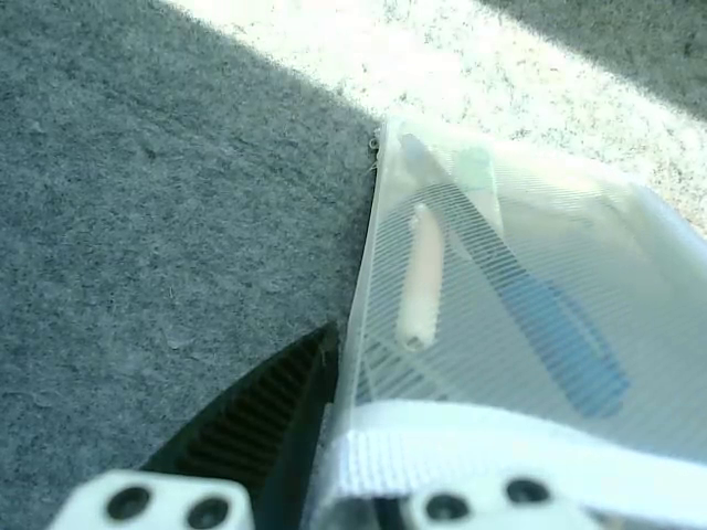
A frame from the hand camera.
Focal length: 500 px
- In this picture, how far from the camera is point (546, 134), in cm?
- It's about 25.8 cm away.
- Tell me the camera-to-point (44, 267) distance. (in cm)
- Depth: 23.2 cm.
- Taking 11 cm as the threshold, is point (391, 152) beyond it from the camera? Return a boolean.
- True
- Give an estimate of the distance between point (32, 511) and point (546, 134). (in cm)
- About 31.6 cm apart.
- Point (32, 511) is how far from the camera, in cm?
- It's about 23.9 cm away.
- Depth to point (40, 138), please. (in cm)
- It's about 22.9 cm away.
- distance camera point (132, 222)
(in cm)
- It's roughly 23.6 cm from the lens.
